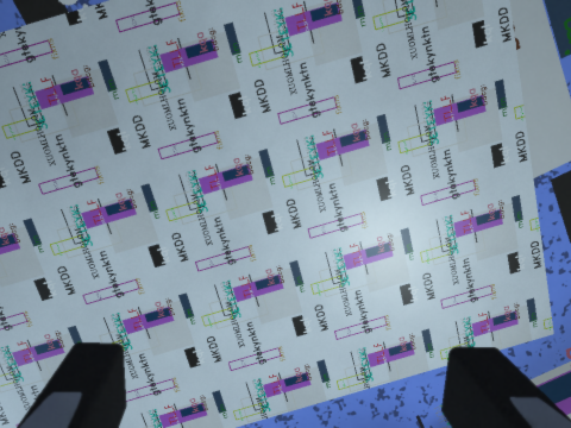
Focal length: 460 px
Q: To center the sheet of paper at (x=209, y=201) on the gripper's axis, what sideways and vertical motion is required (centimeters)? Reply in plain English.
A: The horizontal and vertical correction to target the sheet of paper is 2.4cm left and 1.4cm up.
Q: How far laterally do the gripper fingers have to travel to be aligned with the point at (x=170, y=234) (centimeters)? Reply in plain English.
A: Centering the tool tip on the point at (x=170, y=234) calls for a sideways translation of 4.2cm left.
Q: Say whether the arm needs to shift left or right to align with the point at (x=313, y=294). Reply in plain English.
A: Relative to the gripper, the point at (x=313, y=294) is on the right.
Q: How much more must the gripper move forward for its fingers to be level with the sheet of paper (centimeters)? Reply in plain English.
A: Projected onto the approach axis, the distance from the fingertips to the sheet of paper comes to 11.8cm.
